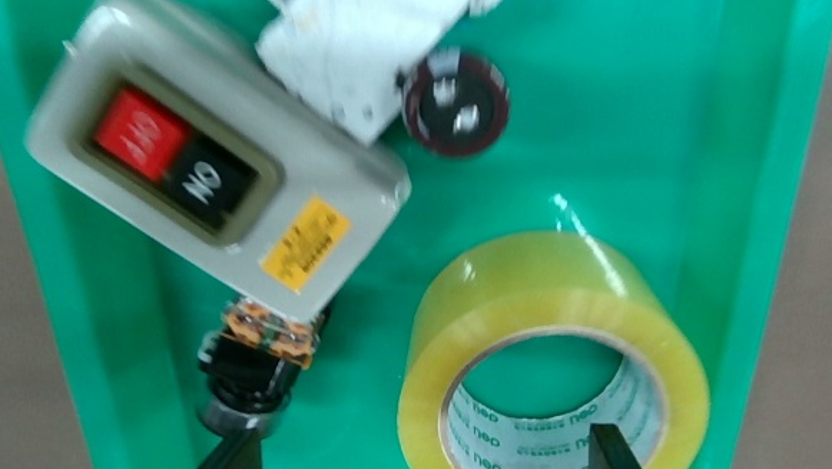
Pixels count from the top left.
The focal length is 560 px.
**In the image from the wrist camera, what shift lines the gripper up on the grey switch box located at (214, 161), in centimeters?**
left by 6.0cm; up by 8.1cm

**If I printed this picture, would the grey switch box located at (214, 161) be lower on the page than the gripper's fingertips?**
no

